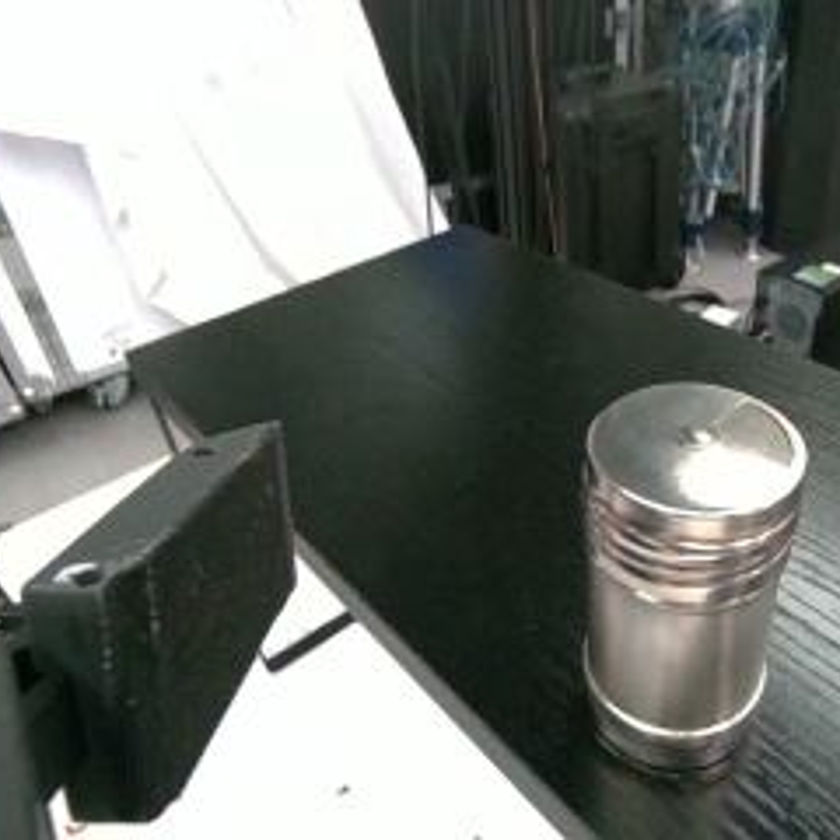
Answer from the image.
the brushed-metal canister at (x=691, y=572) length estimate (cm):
8.8
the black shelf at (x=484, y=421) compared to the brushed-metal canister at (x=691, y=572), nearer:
brushed-metal canister
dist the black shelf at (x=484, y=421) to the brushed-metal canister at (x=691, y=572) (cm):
16.2
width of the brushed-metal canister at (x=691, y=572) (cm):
3.5
